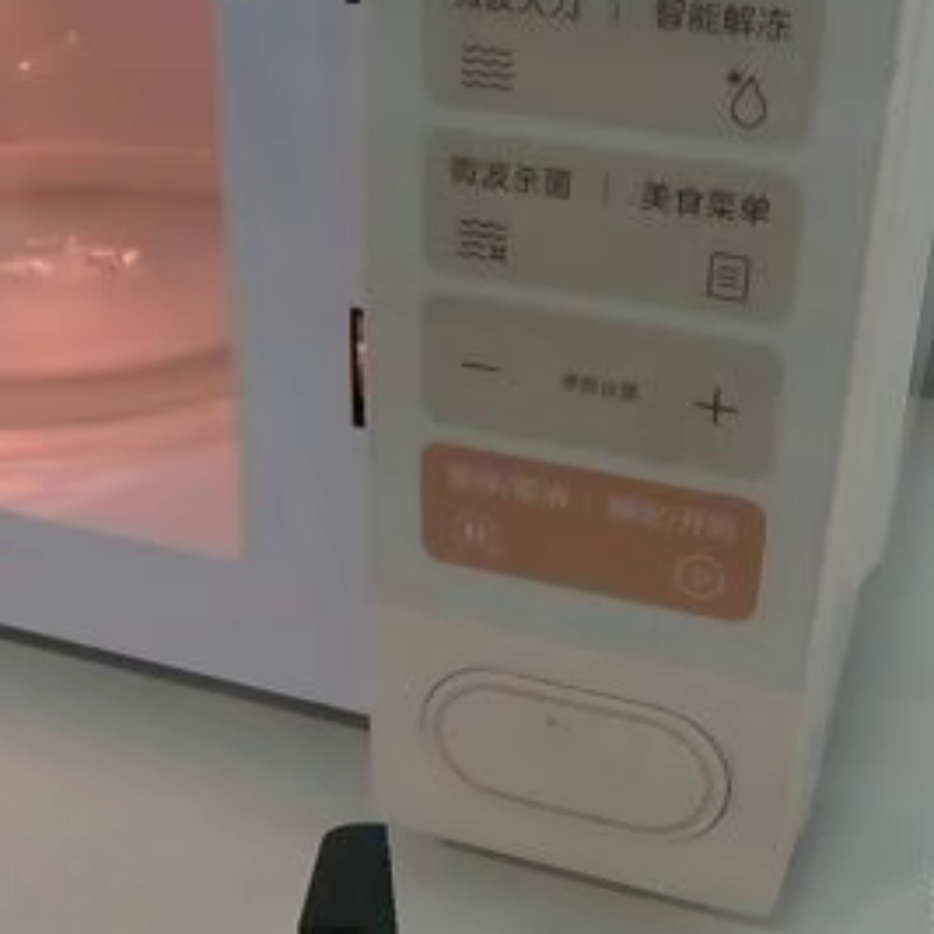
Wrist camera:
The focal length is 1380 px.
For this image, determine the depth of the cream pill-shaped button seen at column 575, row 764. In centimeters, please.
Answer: Around 25.2 cm.
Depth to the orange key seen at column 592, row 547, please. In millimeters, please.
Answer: Approximately 231 mm.
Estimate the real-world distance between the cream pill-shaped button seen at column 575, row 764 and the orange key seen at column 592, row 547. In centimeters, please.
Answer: I get 4.7 cm.
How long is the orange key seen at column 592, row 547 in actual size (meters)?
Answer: It's 0.059 m long.
